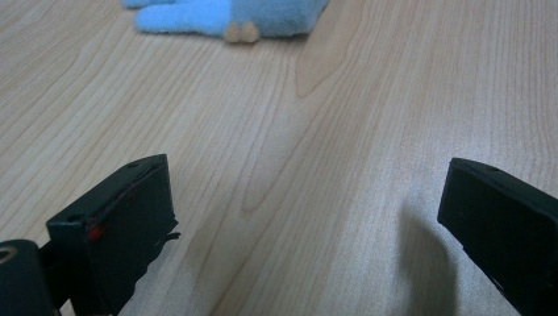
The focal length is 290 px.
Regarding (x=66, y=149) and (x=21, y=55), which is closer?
(x=66, y=149)

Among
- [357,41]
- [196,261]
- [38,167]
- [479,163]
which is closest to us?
[479,163]

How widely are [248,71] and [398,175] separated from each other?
0.086 m

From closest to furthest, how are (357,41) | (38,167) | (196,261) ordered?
(196,261), (38,167), (357,41)

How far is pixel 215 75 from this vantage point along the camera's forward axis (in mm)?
143

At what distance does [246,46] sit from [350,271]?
4.72 inches

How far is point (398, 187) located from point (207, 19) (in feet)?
0.410

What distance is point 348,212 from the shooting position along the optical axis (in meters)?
0.104

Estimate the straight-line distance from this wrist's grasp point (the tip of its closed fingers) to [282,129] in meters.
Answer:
0.024

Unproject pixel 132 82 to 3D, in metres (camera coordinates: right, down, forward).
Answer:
(-0.075, -0.039, 0.146)

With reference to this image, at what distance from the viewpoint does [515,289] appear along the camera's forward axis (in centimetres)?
6.3

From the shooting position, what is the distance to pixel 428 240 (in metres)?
0.097

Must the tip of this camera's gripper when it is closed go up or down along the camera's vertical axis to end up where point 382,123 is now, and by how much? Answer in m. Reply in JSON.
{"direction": "up", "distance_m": 0.021}

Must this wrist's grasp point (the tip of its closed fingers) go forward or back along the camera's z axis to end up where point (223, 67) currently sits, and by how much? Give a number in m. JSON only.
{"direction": "forward", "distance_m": 0.033}

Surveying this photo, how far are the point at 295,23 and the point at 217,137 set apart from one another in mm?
68

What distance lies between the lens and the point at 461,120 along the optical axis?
4.71 inches

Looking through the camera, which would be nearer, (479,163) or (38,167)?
(479,163)

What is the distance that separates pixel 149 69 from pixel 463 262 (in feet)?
0.532

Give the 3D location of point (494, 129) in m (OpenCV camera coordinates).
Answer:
(0.089, -0.012, 0.117)

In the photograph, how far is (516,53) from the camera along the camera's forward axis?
5.35 inches

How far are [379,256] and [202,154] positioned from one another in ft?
0.259

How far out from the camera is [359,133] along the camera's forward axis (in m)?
0.120

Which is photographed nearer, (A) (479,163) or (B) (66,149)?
(A) (479,163)

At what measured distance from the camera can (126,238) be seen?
2.56 inches

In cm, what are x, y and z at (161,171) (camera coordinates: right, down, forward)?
(-3.2, 0.4, 7.8)

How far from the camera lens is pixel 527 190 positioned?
2.55 inches

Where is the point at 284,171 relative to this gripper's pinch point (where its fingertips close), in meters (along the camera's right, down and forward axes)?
(-0.008, -0.001, 0.001)
